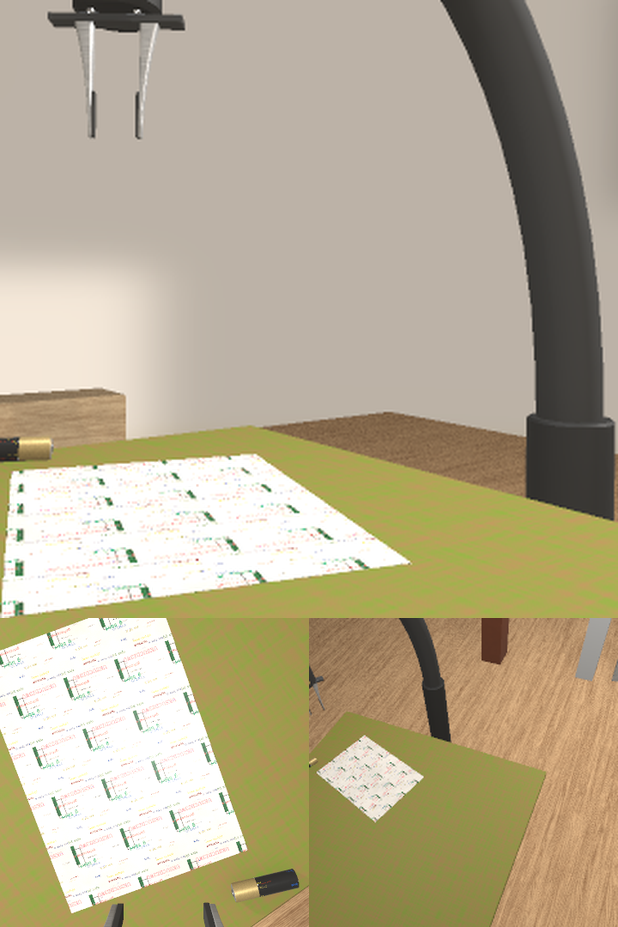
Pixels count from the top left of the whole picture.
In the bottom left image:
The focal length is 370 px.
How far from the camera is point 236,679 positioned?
1.315ft

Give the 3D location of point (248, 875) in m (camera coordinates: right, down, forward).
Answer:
(0.106, 0.115, 0.413)

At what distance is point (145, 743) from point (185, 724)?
49 millimetres

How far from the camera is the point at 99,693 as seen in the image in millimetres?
405

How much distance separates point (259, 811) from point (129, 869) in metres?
0.159

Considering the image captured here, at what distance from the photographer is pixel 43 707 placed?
0.407m

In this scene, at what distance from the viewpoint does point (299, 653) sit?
1.305ft

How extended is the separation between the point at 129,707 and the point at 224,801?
14.7cm

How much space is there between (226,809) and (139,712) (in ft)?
0.470

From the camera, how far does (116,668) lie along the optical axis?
0.403 meters

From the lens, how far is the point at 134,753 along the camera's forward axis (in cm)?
40.7

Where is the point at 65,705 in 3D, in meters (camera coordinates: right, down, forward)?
(-0.096, -0.073, 0.406)

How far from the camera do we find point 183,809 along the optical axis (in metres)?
0.410

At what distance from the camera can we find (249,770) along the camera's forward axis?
0.406 m
